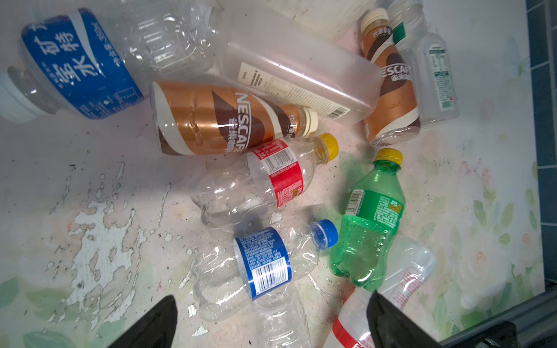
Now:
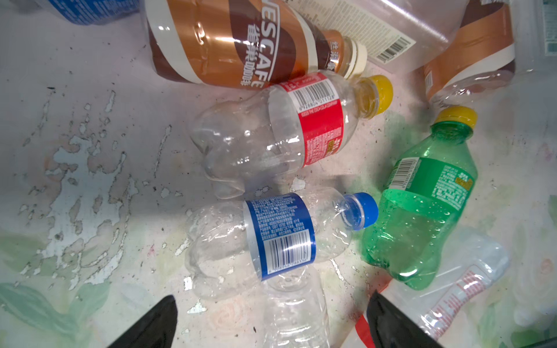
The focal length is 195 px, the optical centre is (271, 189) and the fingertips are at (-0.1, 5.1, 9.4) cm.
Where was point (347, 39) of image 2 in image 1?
[301, 108]
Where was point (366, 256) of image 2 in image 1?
[334, 269]
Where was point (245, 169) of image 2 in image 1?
[234, 216]
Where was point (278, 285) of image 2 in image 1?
[266, 302]
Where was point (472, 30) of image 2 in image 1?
[388, 98]
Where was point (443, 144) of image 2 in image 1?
[381, 176]
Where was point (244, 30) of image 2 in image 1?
[226, 120]
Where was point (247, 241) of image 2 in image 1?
[238, 268]
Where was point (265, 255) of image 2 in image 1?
[253, 280]
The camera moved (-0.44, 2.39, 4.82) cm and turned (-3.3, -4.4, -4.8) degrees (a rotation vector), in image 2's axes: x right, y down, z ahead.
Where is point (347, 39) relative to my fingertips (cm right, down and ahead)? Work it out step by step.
In image 1: (301, 108)
Lens distortion: small
Corrected for the turn = (301, 108) rotated by (3.3, 4.4, 4.8) degrees = (325, 97)
Disparity in y = 97 - 39 = 58 px
Pixels from centre = 97 - 189 = -92 px
Depth = (focal length * move down - pixels from centre * move ahead) / disparity = (195 * 2.39 - (-92) * 4.82) / 58 = (466.05 - (-443.44)) / 58 = 909.49 / 58 = 15.7 cm
Right of the camera ~ 6.1 cm
Down from the camera ~ -11.4 cm
Offset = (right, down, depth) - fingertips = (6.1, -11.4, 15.7) - (-0.1, 5.1, 9.4) = (6.2, -16.5, 6.3) cm
Would closing now pinch that exact spot? no
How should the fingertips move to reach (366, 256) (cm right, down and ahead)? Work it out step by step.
In image 1: (334, 269)
Lens distortion: small
Corrected for the turn = (334, 269) rotated by (3.3, 4.4, 4.8) degrees = (343, 264)
Disparity in x = 343 - 366 = -23 px
Pixels from centre = 343 - 271 = 72 px
Depth = (focal length * move right - pixels from centre * move ahead) / disparity = (195 * (-0.44) - 72 * 4.82) / (-23) = (-85.8 - 347.04) / (-23) = -432.84 / (-23) = 18.8 cm
Right of the camera ~ 9.2 cm
Down from the camera ~ 6.0 cm
Offset = (right, down, depth) - fingertips = (9.2, 6.0, 18.8) - (-0.1, 5.1, 9.4) = (9.3, 0.9, 9.4) cm
Would closing now pinch that exact spot? no
